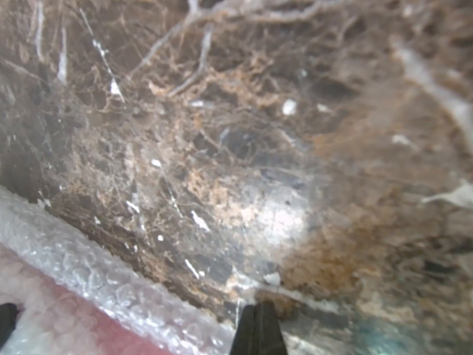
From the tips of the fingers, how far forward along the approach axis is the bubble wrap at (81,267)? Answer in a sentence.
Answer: The axial distance from the jaws to the bubble wrap at (81,267) is 4.2 cm.
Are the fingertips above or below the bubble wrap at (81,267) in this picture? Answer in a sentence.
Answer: The fingertips appear below the bubble wrap at (81,267) in the picture.
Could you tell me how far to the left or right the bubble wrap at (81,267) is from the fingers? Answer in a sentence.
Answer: The left-right offset of the bubble wrap at (81,267) with respect to the end effector is 10.8 cm to the left.
